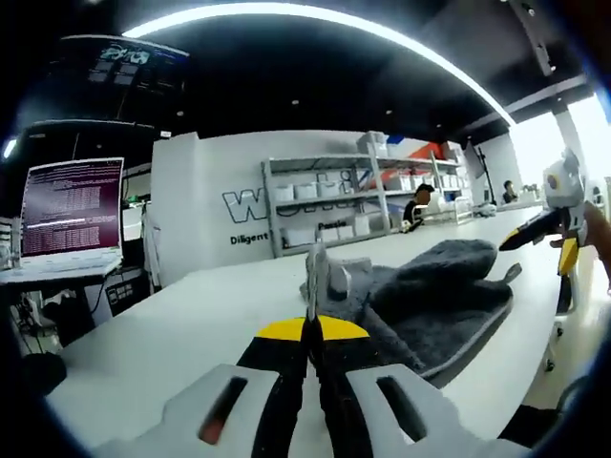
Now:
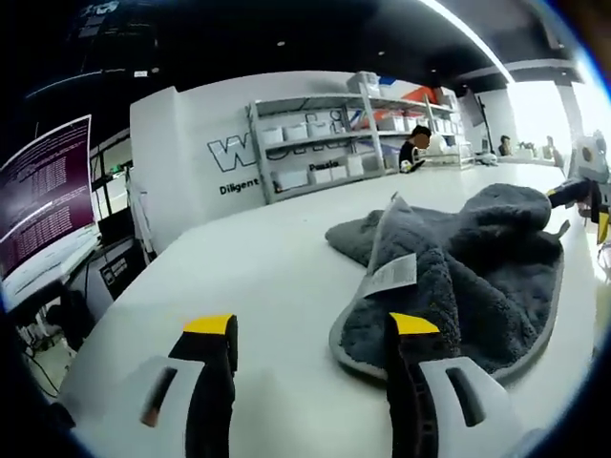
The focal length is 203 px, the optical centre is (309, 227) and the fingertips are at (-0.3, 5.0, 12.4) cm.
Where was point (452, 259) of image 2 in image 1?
[368, 308]
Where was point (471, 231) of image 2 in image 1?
[389, 286]
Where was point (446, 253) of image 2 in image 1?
[366, 304]
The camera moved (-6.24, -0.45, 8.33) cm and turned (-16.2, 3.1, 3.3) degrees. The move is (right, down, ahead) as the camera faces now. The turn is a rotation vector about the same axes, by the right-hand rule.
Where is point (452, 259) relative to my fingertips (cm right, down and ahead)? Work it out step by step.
In image 1: (368, 308)
Lens distortion: too large to triangulate
Depth ≈ 13.3 cm
Right of the camera ≈ 11.5 cm
Down from the camera ≈ 2.5 cm
Offset = (right, down, depth) - fingertips = (11.5, 2.5, 13.3) - (-0.3, 5.0, 12.4) = (11.8, -2.5, 0.9) cm
Between the fingers? no
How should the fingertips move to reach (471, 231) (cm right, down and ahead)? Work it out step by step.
In image 1: (389, 286)
Lens distortion: too large to triangulate
Depth ≈ 13.7 cm
Right of the camera ≈ 14.2 cm
Down from the camera ≈ 0.3 cm
Offset = (right, down, depth) - fingertips = (14.2, 0.3, 13.7) - (-0.3, 5.0, 12.4) = (14.5, -4.7, 1.3) cm
Between the fingers? no
